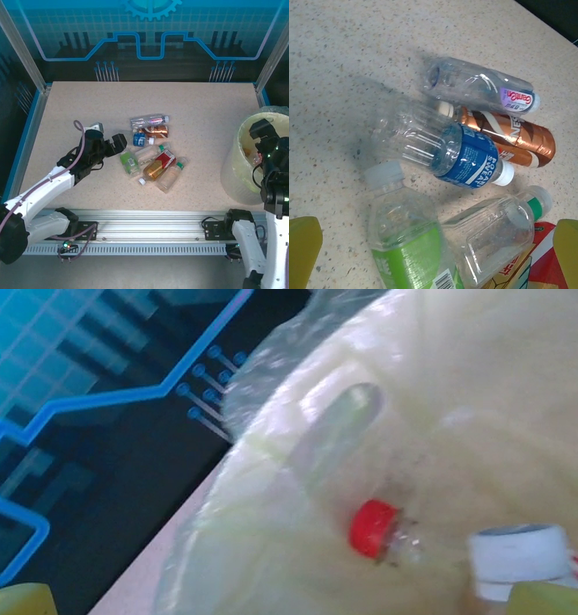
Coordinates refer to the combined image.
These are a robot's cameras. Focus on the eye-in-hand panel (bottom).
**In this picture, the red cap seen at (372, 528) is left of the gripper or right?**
Right

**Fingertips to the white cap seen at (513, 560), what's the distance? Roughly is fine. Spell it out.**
Ninety-eight millimetres

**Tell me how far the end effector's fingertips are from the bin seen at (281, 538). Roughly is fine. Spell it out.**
One hundred twenty-three millimetres

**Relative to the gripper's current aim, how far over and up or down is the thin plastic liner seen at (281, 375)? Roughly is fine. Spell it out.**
Right three millimetres / up seven millimetres

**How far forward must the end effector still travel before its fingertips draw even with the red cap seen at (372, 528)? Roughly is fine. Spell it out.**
One hundred twenty-two millimetres

